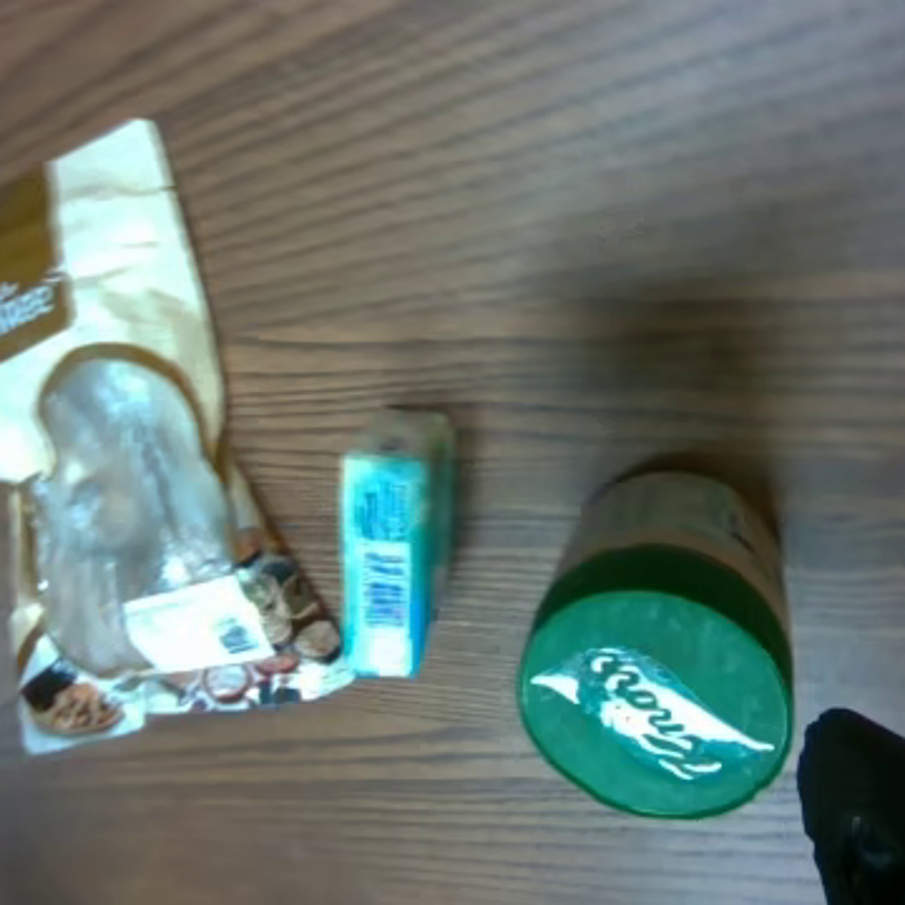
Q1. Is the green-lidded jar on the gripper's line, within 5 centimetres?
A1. nope

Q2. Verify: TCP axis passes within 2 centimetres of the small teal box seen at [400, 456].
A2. nope

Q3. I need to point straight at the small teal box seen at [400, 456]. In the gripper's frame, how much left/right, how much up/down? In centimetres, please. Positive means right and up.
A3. (-0.4, -3.1)

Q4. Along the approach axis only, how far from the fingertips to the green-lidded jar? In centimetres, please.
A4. 7.7

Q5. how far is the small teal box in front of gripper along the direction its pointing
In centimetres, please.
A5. 14.6

